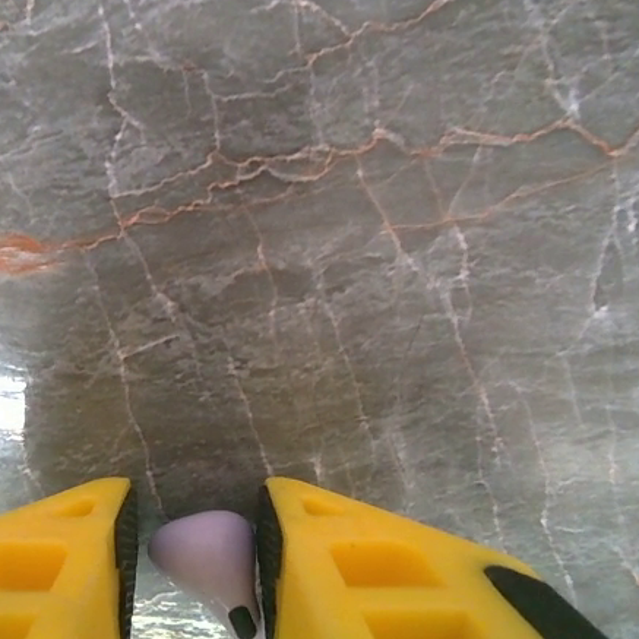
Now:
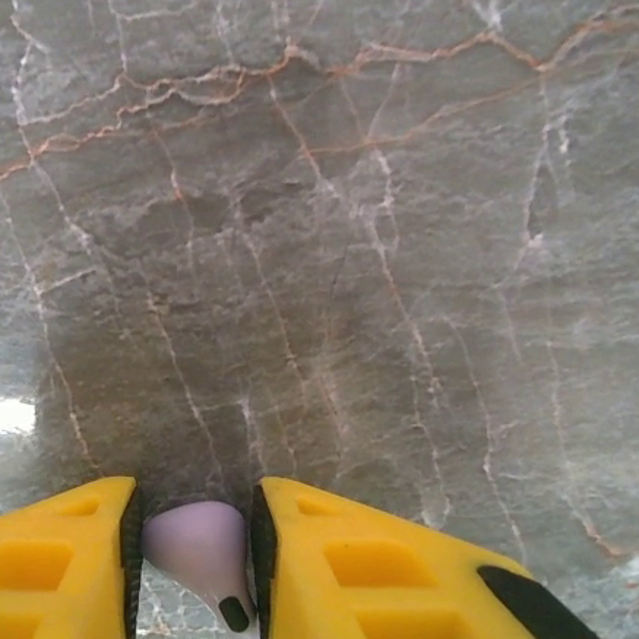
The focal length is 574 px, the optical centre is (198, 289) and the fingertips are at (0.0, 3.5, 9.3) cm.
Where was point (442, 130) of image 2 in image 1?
[518, 210]
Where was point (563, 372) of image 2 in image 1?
[620, 433]
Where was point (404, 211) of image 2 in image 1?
[478, 283]
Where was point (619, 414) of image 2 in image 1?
out of view
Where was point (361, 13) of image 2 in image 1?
[448, 100]
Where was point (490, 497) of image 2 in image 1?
[546, 549]
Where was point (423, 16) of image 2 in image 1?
[505, 103]
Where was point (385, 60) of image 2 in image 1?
[468, 143]
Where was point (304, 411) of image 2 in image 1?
[374, 469]
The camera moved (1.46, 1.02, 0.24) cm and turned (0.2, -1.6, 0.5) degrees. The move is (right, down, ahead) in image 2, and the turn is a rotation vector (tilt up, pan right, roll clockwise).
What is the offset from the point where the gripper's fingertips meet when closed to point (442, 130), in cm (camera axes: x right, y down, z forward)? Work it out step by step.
In image 1: (518, 210)
Lens distortion: small
With the camera's turn undone = (518, 210) rotated by (-0.2, 1.6, -0.5) degrees = (538, 208)
Disparity in x = 538 - 442 = 96 px
Pixels from centre = 538 - 198 = 340 px
Depth = (focal length * move right - pixels from centre * move ahead) / disparity = (574 * 1.46 - 340 * 0.24) / 96 = (838.04 - 81.6) / 96 = 756.44 / 96 = 7.9 cm
Right of the camera = (x - centre x) * depth / focal length = (442 - 198) * 7.9 / 574 = 3.4 cm
Down from the camera = (y - centre y) * depth / focal length = (130 - 289) * 7.9 / 574 = -2.2 cm
Offset = (right, down, depth) - fingertips = (3.4, -2.2, 7.9) - (0.0, 3.5, 9.3) = (3.4, -5.7, -1.4) cm
Between the fingers? no
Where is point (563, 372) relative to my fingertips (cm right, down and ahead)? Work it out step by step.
In image 1: (620, 433)
Lens distortion: small
With the camera's turn undone = (620, 433) rotated by (-0.2, 1.6, -0.5) degrees = (647, 434)
Disparity in x = 647 - 563 = 84 px
Pixels from centre = 647 - 198 = 449 px
Depth = (focal length * move right - pixels from centre * move ahead) / disparity = (574 * 1.46 - 449 * 0.24) / 84 = (838.04 - 107.76) / 84 = 730.28 / 84 = 8.7 cm
Right of the camera = (x - centre x) * depth / focal length = (563 - 198) * 8.7 / 574 = 5.5 cm
Down from the camera = (y - centre y) * depth / focal length = (372 - 289) * 8.7 / 574 = 1.3 cm
Offset = (right, down, depth) - fingertips = (5.5, 1.3, 8.7) - (0.0, 3.5, 9.3) = (5.5, -2.2, -0.6) cm
Between the fingers? no
